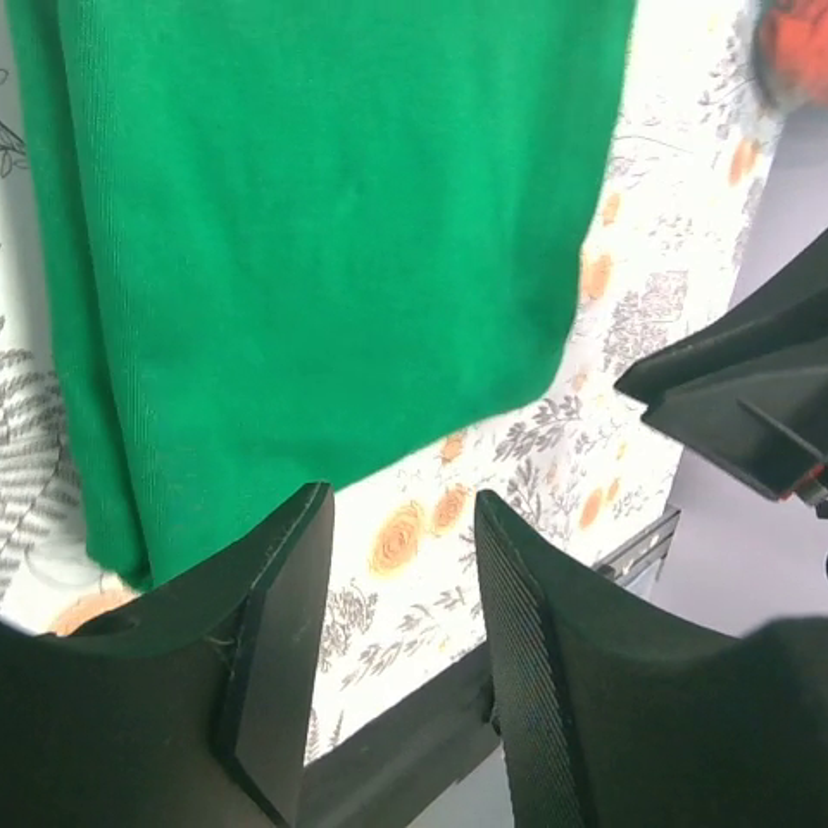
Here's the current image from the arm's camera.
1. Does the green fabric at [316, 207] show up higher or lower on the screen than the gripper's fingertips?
Higher
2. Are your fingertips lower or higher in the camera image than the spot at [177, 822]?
Higher
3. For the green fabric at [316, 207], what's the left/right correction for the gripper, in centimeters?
left 2.4
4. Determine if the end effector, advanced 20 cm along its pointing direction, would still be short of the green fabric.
No
